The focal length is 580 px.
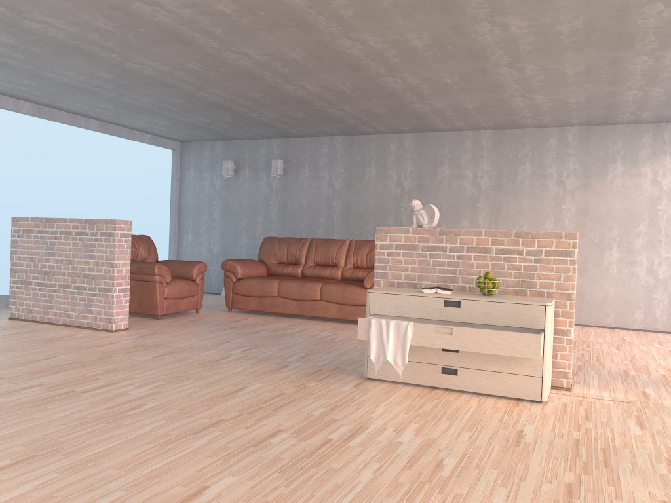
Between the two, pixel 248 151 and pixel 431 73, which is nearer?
pixel 431 73

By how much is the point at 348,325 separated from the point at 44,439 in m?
4.16

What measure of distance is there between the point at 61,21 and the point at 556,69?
3964 millimetres

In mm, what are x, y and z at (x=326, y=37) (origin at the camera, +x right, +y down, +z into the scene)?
(-67, -1617, 4391)

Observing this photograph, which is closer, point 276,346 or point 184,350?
point 184,350

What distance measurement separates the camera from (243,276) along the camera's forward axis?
7181mm

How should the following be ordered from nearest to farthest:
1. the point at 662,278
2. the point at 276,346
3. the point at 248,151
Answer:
the point at 276,346, the point at 662,278, the point at 248,151

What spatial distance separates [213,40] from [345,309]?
3237mm

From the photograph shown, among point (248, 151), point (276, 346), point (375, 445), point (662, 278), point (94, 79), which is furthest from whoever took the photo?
point (248, 151)

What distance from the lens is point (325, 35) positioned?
4.35 metres

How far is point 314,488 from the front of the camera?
86.1 inches

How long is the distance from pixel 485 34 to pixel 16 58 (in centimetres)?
410

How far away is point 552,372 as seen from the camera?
390 centimetres

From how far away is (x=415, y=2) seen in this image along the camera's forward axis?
369cm

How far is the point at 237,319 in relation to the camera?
658 centimetres

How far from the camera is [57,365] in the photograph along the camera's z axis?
404 cm

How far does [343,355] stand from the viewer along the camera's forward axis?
4.77 metres

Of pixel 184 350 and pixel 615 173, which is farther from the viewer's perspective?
pixel 615 173

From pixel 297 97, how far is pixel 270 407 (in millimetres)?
3975

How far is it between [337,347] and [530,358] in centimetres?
199

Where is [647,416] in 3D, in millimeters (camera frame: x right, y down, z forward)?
(1779, 945, 3317)

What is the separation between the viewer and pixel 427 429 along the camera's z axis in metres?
2.94

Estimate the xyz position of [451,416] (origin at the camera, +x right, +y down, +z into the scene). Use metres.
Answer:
(0.63, 0.90, 3.17)
